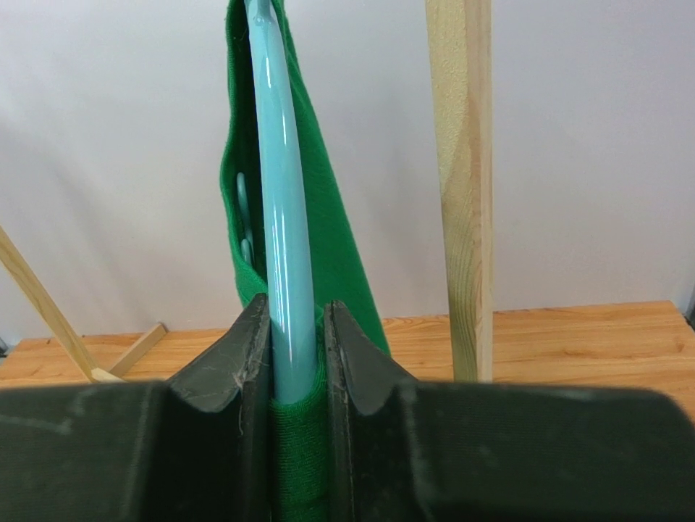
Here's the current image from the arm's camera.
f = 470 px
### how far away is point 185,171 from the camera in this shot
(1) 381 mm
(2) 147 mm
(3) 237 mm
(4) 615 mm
(4)

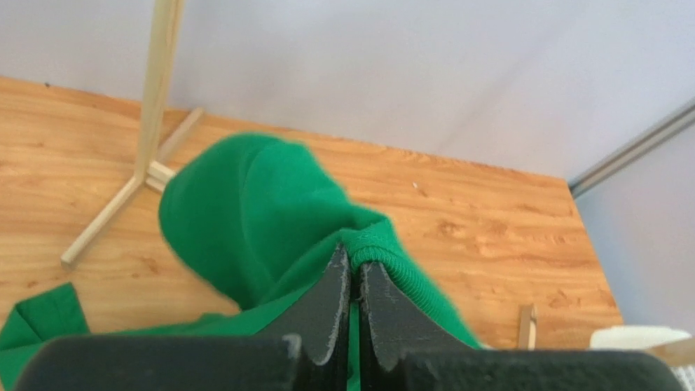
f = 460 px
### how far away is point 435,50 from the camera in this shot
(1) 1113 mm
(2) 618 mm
(2)

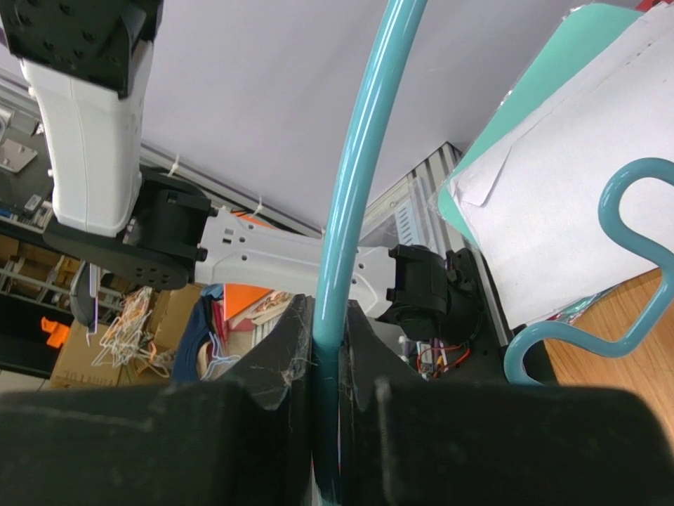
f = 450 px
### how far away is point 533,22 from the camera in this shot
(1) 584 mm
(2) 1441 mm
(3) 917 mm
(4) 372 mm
(1)

